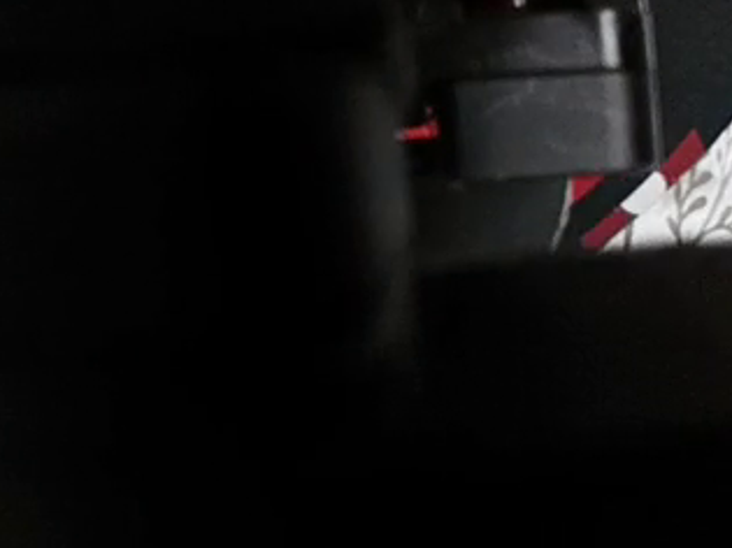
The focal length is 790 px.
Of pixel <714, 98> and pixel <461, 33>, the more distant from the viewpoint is pixel <714, 98>.
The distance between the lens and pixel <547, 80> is 6 cm.
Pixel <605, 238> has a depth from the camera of 22 cm.
